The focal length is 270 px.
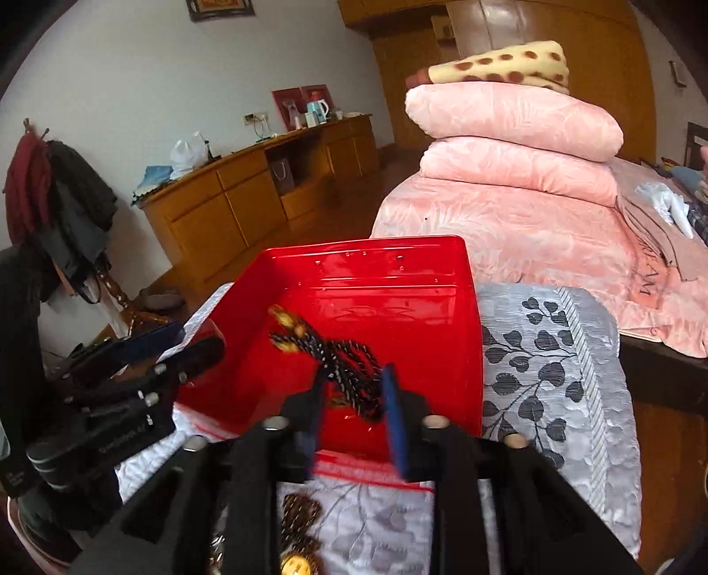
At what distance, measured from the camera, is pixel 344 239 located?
5.032 ft

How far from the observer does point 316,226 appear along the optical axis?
1.757m

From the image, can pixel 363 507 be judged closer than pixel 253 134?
Yes

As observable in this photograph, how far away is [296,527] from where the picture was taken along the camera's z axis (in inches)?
5.47

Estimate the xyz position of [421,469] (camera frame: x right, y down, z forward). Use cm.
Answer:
(1.9, 4.6, 6.3)

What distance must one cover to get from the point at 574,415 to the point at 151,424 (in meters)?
0.277

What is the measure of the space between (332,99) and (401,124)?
51.19 inches

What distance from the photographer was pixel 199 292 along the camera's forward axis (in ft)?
4.831

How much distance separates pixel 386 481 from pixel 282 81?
284.8 cm

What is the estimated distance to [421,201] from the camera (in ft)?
2.177

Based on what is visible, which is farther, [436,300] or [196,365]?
[436,300]

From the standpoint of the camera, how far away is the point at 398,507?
5.76 inches

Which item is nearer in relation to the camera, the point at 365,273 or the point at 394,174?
the point at 365,273

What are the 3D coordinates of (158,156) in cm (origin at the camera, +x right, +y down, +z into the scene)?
(-131.6, -97.9, 128.4)

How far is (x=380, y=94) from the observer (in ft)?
9.927

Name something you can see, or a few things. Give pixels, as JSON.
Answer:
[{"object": "black beaded cord", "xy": [340, 367]}]

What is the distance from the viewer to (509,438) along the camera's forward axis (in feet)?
0.214

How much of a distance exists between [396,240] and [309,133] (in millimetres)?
1954
